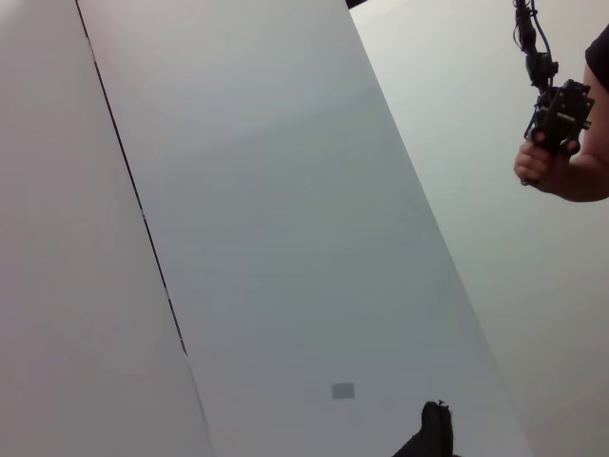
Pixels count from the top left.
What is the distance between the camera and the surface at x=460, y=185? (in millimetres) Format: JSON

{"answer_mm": 1861}

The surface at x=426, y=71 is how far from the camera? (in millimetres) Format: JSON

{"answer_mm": 1959}

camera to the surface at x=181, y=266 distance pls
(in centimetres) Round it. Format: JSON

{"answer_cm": 87}

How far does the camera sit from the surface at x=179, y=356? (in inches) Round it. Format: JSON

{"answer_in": 33}

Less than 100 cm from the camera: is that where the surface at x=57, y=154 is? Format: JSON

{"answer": true}

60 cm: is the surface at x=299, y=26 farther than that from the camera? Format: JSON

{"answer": true}

